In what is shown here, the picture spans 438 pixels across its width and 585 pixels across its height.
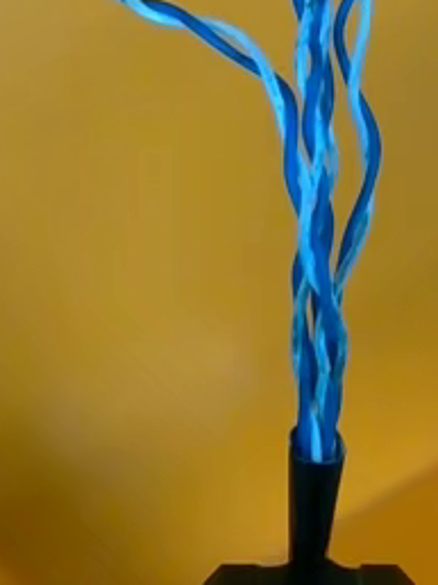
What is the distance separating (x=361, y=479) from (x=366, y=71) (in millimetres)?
95

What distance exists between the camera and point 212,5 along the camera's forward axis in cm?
15.4

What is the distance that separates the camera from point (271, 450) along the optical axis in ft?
0.663

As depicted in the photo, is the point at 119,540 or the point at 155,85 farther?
the point at 119,540

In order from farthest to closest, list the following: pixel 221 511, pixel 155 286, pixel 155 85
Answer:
pixel 221 511
pixel 155 286
pixel 155 85

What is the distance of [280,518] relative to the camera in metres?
0.211

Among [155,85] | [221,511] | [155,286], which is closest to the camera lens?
[155,85]

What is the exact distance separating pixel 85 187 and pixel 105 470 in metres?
0.065

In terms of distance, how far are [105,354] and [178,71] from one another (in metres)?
0.061

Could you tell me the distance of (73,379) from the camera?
0.624 feet

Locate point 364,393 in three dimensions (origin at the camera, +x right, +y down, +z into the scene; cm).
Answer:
(3.2, 2.2, 19.7)

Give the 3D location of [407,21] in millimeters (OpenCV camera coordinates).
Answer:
(34, -50, 157)

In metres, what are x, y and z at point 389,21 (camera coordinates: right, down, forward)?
(0.031, -0.049, 0.157)

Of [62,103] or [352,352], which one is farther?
[352,352]

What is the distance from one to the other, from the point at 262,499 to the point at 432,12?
0.372 ft

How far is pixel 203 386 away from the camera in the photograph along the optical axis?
19.3cm

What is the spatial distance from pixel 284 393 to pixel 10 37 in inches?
3.61

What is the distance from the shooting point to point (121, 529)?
21.0cm

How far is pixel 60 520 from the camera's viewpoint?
0.679 ft

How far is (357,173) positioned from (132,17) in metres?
0.052

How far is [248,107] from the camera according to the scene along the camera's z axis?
0.164m

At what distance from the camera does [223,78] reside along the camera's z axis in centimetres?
16.1

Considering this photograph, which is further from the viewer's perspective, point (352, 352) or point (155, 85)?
point (352, 352)
